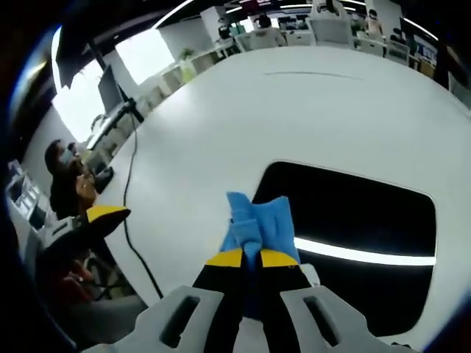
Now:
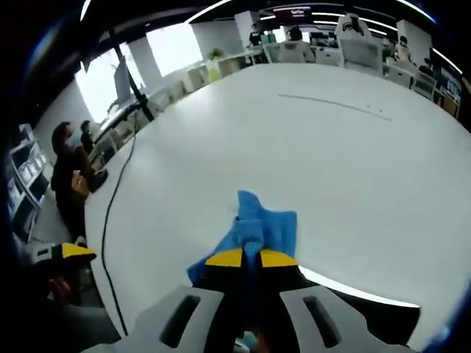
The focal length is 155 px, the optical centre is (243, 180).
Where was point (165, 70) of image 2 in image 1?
[139, 79]
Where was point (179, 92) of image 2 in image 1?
[157, 97]
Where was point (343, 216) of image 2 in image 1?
[341, 138]
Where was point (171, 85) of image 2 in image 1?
[148, 92]
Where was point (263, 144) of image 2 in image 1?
[265, 107]
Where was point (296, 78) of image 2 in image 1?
[275, 59]
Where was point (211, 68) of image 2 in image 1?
[185, 68]
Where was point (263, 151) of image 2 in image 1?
[266, 111]
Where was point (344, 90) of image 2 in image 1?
[319, 63]
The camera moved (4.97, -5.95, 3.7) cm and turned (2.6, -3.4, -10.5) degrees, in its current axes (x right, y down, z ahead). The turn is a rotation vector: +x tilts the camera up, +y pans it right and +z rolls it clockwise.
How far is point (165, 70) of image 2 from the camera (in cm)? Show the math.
Match in image 1: (139, 79)
Lens distortion: too large to triangulate
Depth ≈ 327.6 cm
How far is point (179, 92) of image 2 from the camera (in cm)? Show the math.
Match in image 1: (157, 97)
Lens distortion: too large to triangulate
Depth ≈ 384.6 cm
